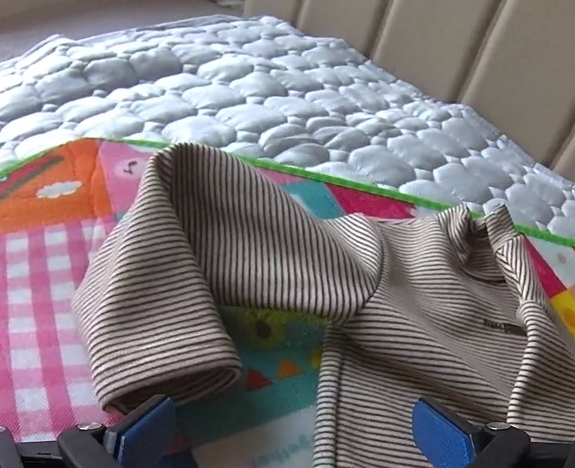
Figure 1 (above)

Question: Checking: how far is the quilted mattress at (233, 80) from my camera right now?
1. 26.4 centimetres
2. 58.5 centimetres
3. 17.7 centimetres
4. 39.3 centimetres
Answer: 2.

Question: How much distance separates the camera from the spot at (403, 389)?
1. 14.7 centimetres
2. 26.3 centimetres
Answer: 2.

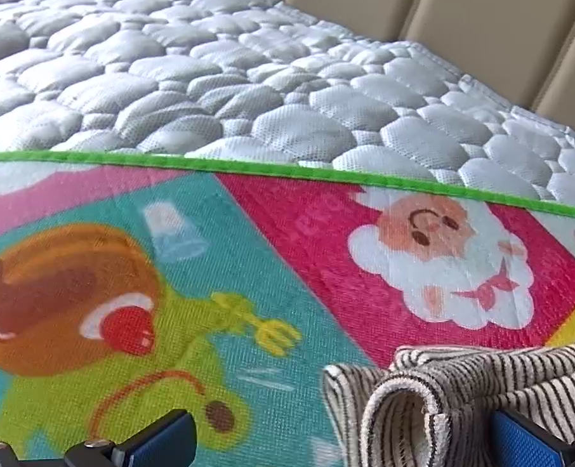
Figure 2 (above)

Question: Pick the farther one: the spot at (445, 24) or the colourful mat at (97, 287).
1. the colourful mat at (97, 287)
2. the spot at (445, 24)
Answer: 2.

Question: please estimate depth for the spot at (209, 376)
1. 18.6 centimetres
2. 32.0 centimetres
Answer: 1.

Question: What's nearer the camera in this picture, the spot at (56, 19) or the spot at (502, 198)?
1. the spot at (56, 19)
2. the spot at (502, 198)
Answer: 2.

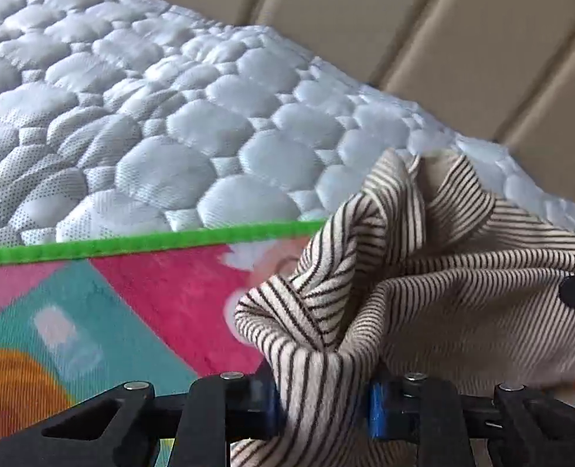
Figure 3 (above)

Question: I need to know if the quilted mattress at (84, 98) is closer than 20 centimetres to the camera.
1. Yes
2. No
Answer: 2.

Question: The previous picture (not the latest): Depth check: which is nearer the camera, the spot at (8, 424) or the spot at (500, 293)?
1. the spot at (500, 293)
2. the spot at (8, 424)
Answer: 2.

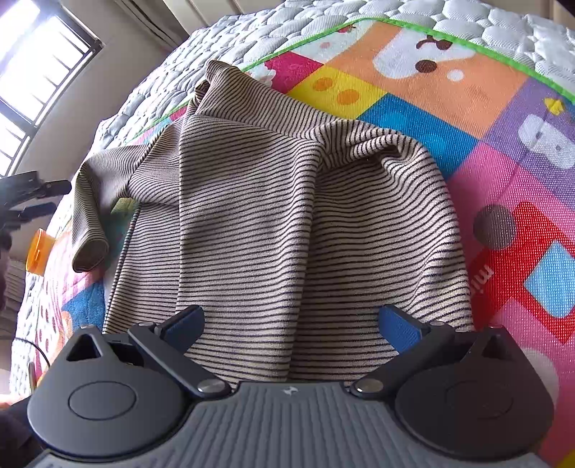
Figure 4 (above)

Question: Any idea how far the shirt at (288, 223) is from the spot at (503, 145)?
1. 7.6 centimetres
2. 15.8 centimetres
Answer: 2.

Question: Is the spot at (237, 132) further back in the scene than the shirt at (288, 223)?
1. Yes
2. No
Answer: 1.

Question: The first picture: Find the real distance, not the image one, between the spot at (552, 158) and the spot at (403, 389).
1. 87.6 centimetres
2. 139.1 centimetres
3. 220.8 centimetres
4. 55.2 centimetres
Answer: 4.

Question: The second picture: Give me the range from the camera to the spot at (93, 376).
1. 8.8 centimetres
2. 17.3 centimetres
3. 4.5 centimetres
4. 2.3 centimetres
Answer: 2.

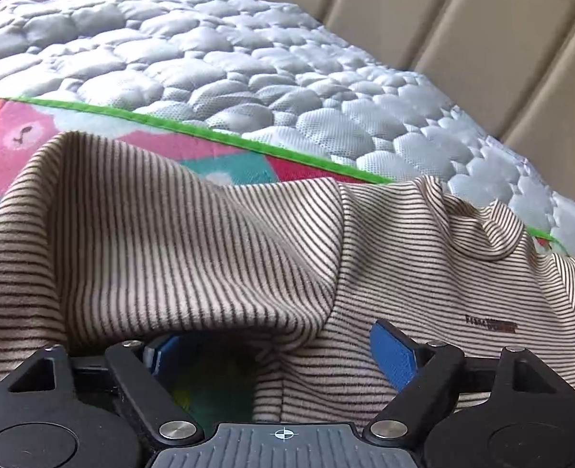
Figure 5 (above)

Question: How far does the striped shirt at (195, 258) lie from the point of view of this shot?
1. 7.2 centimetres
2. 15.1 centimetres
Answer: 2.

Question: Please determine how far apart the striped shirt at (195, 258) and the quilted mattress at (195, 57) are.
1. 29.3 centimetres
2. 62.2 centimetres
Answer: 1.

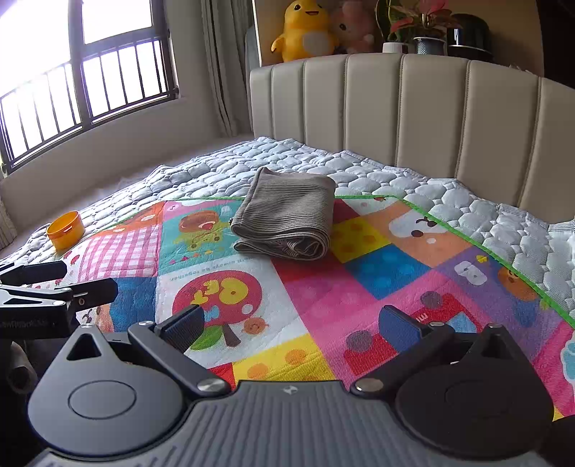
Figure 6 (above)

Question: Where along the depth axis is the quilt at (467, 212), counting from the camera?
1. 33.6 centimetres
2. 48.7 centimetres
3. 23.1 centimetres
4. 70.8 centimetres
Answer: 2.

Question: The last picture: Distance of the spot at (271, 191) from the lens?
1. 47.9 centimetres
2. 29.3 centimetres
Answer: 1.

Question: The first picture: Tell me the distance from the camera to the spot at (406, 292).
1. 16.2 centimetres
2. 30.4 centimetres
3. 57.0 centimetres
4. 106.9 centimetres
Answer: 2.

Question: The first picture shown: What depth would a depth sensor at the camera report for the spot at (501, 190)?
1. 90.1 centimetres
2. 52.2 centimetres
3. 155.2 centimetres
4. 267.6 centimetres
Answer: 2.

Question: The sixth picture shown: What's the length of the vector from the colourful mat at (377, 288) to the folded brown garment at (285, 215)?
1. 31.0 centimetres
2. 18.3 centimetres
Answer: 2.

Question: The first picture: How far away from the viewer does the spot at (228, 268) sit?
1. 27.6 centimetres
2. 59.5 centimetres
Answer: 1.

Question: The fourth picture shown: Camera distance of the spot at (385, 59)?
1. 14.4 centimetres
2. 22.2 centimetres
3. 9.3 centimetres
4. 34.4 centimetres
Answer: 2.

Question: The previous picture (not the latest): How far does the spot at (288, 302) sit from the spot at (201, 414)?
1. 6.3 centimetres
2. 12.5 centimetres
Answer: 1.

